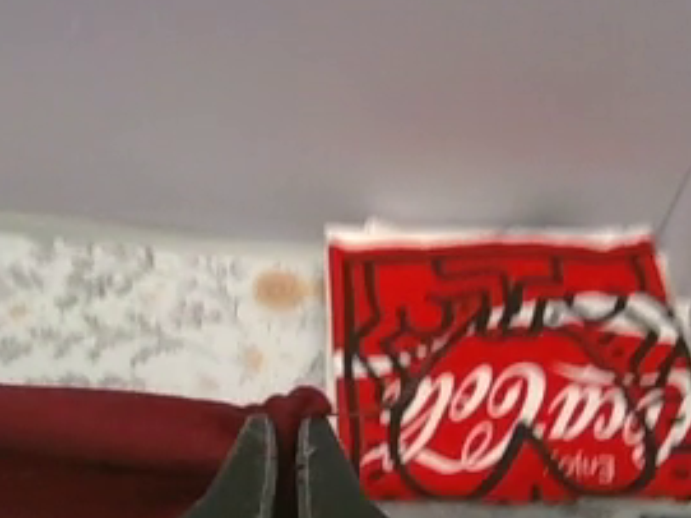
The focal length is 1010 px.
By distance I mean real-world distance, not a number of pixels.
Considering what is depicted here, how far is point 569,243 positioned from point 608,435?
16.7 centimetres

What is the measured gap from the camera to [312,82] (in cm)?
69.7

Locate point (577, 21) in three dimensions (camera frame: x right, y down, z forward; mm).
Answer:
(147, -150, 652)

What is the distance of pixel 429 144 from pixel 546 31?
0.119 metres

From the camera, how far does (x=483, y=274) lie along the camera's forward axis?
2.339ft

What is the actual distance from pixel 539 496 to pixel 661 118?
0.909 feet

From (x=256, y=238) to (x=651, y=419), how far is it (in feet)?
1.073

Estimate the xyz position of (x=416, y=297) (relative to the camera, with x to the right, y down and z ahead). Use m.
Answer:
(0.049, 0.027, 0.702)

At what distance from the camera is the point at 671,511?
2.107ft

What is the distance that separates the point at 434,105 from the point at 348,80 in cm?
6.3

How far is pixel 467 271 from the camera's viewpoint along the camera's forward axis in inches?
28.17

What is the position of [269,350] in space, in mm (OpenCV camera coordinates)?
(-55, 66, 716)

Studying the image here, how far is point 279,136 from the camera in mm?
735

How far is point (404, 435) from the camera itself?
624 mm

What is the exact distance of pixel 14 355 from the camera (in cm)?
69.4

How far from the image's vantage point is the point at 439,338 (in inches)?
26.59

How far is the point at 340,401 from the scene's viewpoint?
639 mm
